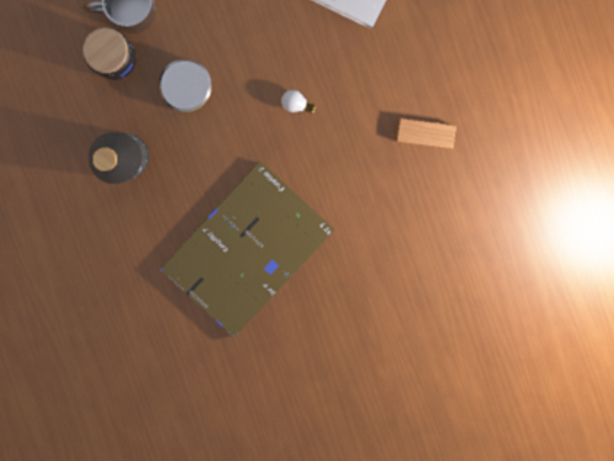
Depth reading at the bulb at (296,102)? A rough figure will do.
About 1.5 m

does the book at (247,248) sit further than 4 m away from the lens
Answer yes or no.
No

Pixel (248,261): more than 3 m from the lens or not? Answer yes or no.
No

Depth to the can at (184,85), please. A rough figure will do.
About 1.4 m

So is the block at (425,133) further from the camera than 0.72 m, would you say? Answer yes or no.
Yes

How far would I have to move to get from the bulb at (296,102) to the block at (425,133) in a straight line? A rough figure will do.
About 0.2 m

